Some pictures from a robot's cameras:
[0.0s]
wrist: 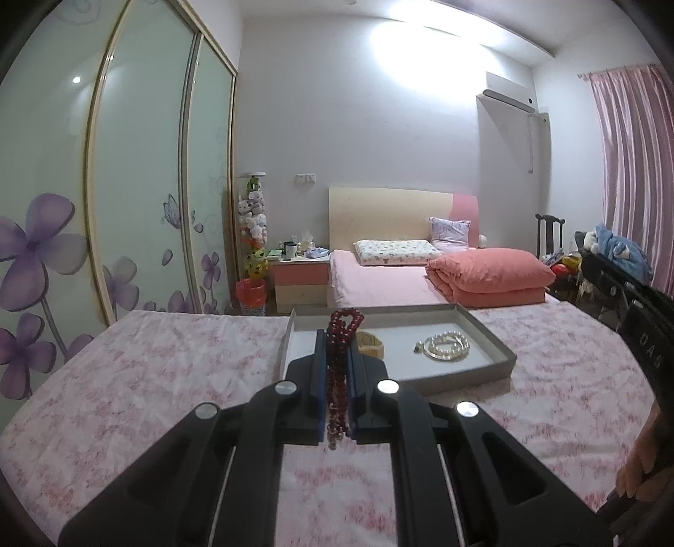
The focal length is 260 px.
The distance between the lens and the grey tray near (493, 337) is thirty-six centimetres.
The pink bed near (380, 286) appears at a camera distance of one hundred fifty-five centimetres.
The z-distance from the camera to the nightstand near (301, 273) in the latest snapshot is two hundred eight centimetres.
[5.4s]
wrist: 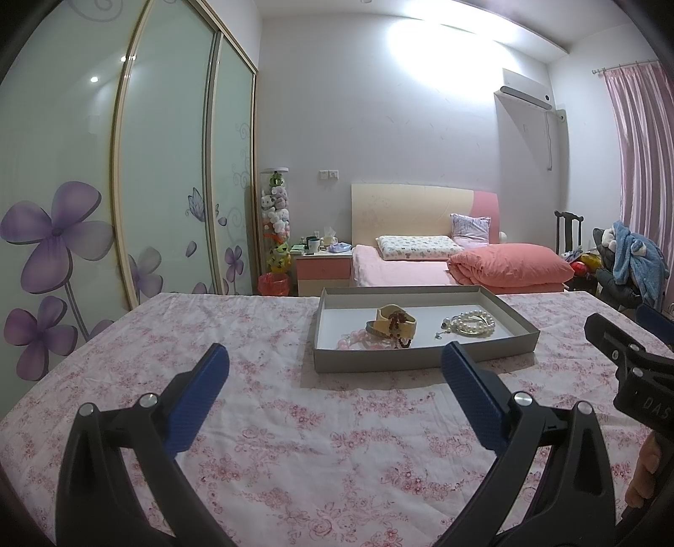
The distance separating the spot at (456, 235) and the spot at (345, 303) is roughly two hundred seven centimetres.
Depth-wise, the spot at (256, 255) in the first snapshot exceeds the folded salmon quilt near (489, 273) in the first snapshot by ninety-five centimetres.
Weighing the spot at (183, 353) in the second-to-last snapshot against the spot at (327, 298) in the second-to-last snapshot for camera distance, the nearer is the spot at (183, 353) in the second-to-last snapshot.
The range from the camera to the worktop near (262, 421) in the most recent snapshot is twenty-two centimetres.
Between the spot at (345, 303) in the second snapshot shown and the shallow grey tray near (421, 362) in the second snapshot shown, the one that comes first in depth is the shallow grey tray near (421, 362) in the second snapshot shown.
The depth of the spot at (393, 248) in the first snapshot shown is two hundred seven centimetres.
